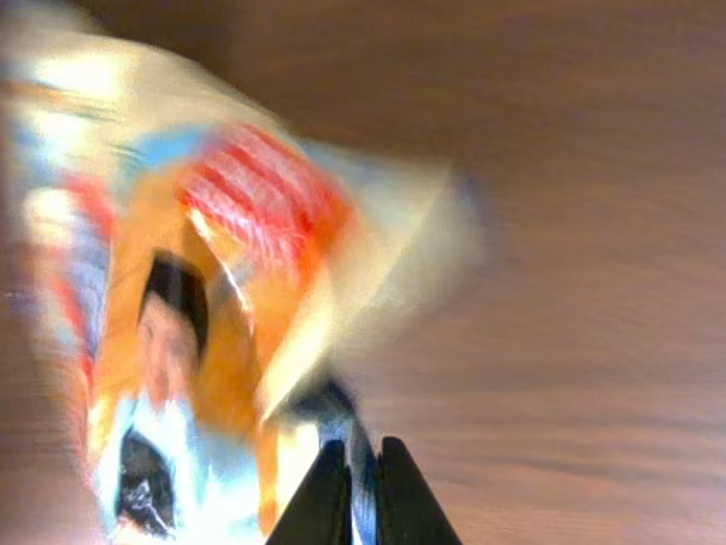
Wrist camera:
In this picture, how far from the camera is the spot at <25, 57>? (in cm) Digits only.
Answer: 22.7
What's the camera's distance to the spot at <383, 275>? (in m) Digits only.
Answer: 0.209
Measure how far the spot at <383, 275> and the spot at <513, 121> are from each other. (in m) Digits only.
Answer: 0.070
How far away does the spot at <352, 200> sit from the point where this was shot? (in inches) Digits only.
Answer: 8.0
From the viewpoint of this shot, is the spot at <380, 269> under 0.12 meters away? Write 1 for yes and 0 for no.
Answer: 0
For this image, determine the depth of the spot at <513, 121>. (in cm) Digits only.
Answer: 18.0
